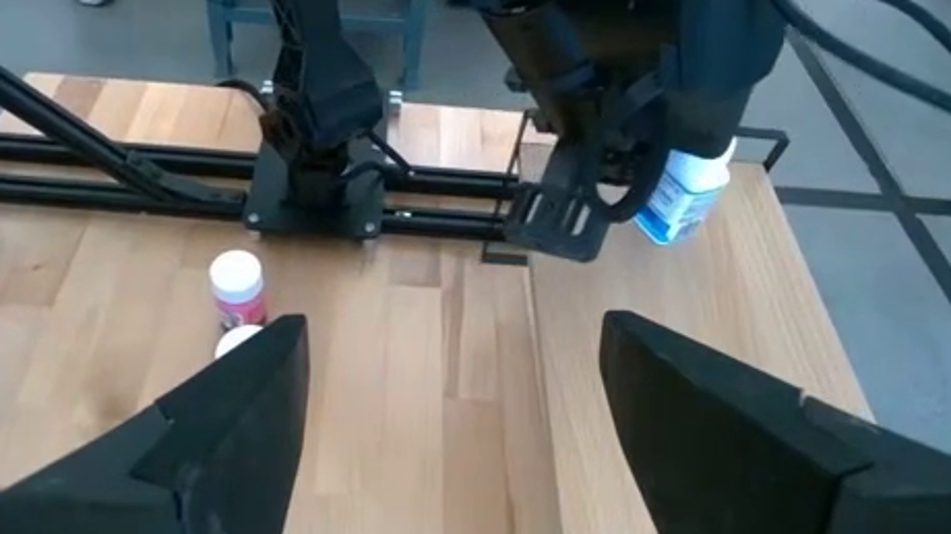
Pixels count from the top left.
Query: Compute the lateral displacement of the white cap @ (234,268) from the center of the fingertips. Report lengths in mm.
Result: Left 137 mm
Query: Compute the distance along the gripper's forward axis from the finger tips to the white cap @ (234,268). Report lengths in mm.
Result: 366 mm
